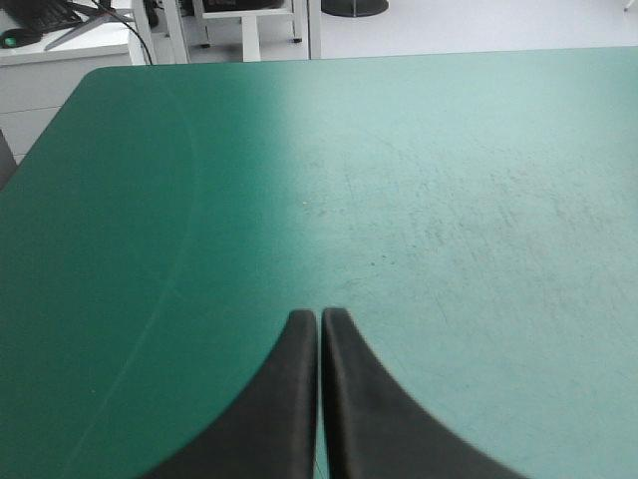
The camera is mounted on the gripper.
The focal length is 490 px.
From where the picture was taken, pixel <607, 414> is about 31 centimeters away.
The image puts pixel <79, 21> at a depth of 145 centimeters.
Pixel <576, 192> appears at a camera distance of 48 centimeters.
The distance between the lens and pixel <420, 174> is 51 centimeters.
